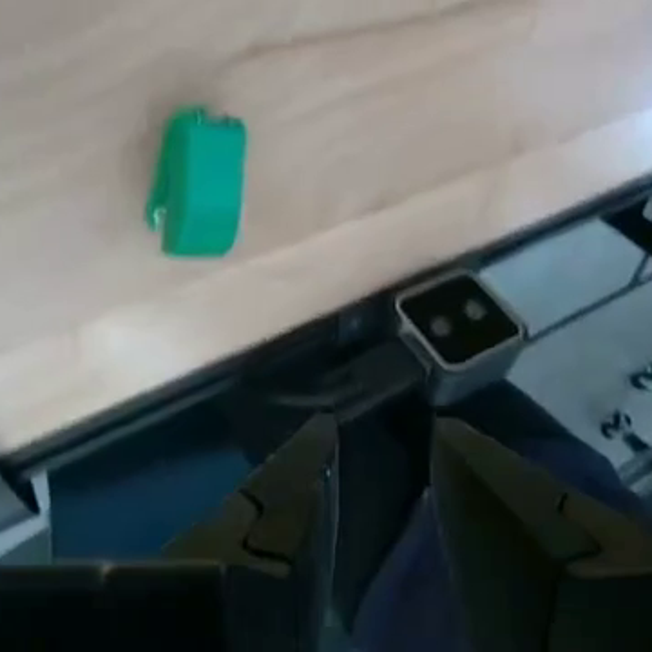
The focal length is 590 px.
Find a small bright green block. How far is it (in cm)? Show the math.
Location: (198, 191)
Edges: (187, 255), (208, 113)
Span in pixels = sqrt((208 - 187)**2 + (255 - 113)**2) = 144 px
Physical span ~ 3.8 cm
Depth = focal length * physical span / span in pixels = 590 * 3.8 / 144 = 15.6 cm
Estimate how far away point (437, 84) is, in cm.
19.8
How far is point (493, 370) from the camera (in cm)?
25.0
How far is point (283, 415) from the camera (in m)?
0.25
